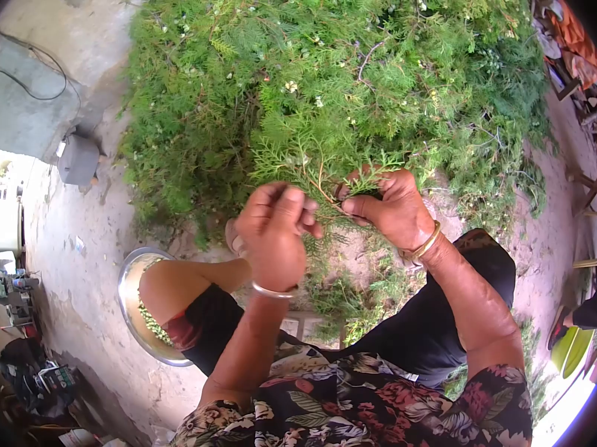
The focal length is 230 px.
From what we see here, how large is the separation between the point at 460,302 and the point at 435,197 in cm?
54.6

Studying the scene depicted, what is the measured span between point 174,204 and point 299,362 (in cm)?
63.6

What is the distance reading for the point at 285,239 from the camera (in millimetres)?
230

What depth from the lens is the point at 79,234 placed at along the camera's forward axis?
39.40 inches

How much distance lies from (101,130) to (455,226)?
74.69 inches

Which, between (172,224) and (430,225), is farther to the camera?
(172,224)

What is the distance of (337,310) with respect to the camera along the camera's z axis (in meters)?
0.686

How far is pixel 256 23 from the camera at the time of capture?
374 millimetres

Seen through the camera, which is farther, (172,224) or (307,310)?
(172,224)

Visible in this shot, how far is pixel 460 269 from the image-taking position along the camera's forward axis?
20.6 centimetres

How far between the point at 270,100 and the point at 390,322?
0.570 metres

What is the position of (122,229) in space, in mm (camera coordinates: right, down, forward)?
(-875, 41, 898)

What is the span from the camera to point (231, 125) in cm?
59.3

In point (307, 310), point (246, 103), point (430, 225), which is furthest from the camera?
point (307, 310)

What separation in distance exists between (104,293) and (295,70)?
1415 millimetres

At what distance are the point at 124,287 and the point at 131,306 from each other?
0.282ft

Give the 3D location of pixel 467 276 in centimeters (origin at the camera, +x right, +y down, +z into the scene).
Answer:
(19.1, 6.2, 20.3)

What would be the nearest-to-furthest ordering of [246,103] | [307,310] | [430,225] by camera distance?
[430,225] < [246,103] < [307,310]

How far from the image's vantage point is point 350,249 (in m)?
0.706

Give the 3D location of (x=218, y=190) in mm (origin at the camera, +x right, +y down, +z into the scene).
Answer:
(-293, -120, 798)

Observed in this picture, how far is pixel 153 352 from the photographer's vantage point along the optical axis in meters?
0.656

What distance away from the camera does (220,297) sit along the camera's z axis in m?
0.428
